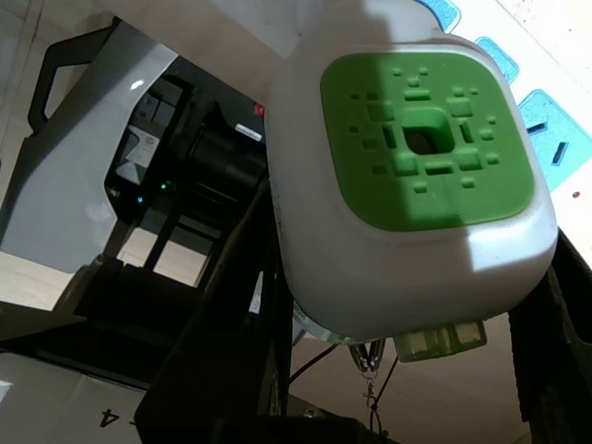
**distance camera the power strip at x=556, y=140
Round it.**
0.16 metres from the camera.

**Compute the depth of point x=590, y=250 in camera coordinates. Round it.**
I'd say 0.19 metres.

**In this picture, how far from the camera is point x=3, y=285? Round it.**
Maybe 1.25 metres.

